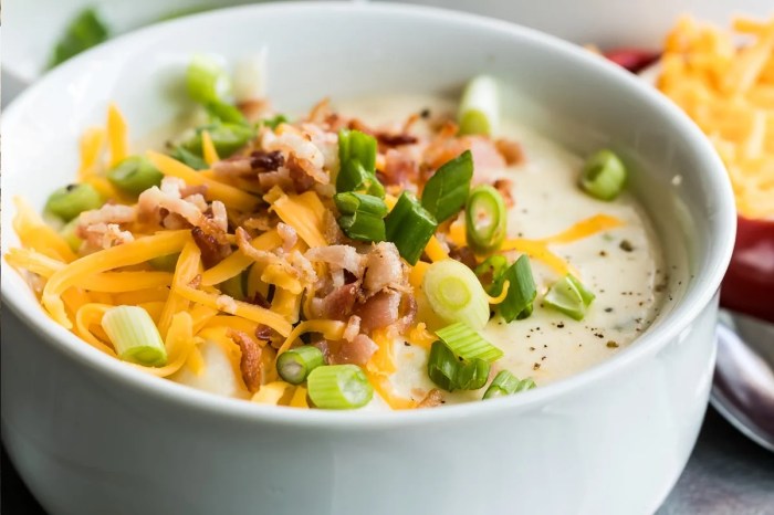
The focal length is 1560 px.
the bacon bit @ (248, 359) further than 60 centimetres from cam No.
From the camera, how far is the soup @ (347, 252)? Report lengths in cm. The depth is 27.1 centimetres.
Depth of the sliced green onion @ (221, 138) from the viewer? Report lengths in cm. The sliced green onion @ (221, 138) sits about 32.4 centimetres away.
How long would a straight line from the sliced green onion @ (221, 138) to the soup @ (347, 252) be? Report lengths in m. I get 0.065 metres.
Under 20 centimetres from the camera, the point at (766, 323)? No.
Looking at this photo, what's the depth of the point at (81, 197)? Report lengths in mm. Its depth is about 307 millimetres.
